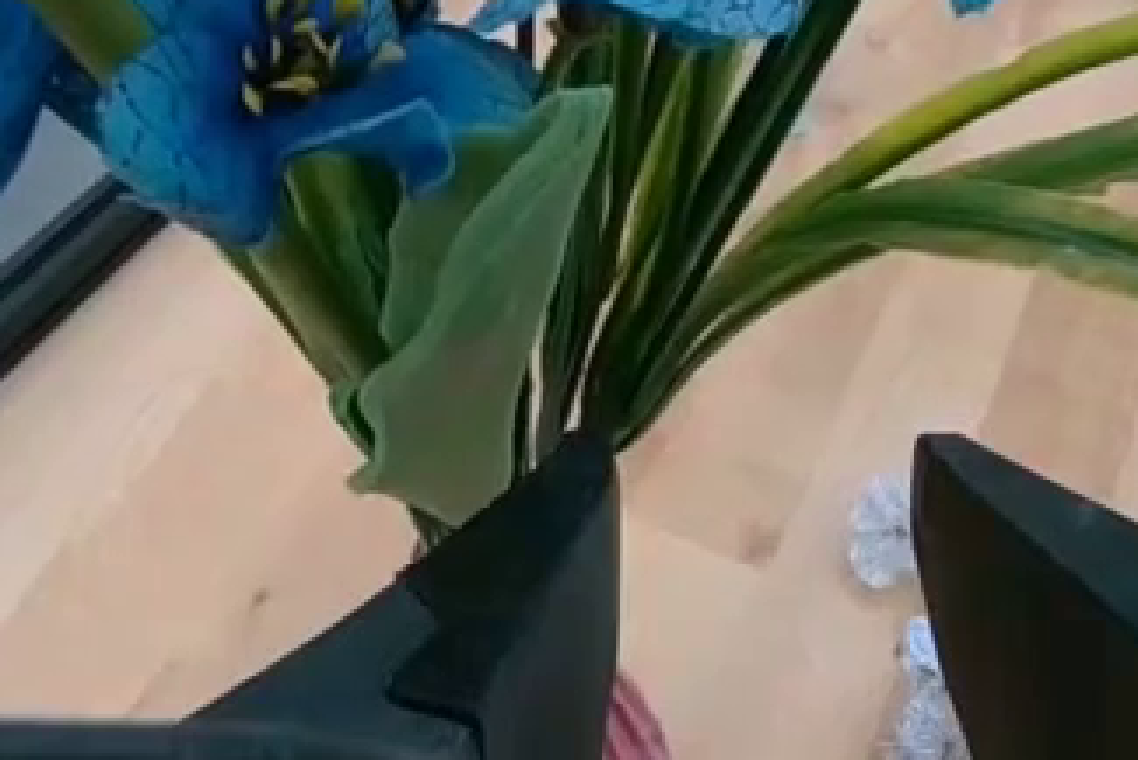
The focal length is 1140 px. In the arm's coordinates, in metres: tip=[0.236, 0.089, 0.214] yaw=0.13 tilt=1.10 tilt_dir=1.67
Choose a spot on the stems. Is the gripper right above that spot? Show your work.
Stems: pixel (660, 194)
Going straight down, the gripper lands: below the picture
Offset right in the picture: about -0.011 m
Offset up in the picture: about 0.036 m
Picture right, in the arm's axes = (cos(yaw), sin(yaw)) = (cos(0.13), sin(0.13)) = (0.992, 0.130)
Picture up, in the arm's axes = (-sin(yaw), cos(yaw)) = (-0.130, 0.992)
Move = offset right * picture right + offset up * picture up = -0.011 * (0.992, 0.130) + 0.036 * (-0.130, 0.992) = (-0.016, 0.034) m
Target = tip + move = (0.236, 0.089) + (-0.016, 0.034) = (0.220, 0.123) m
Length of the move = sqrt((-0.016)^2 + 0.034^2) = 0.038 m
Lined up (within 0.02 m)? 0.038 >= 0.02, so no
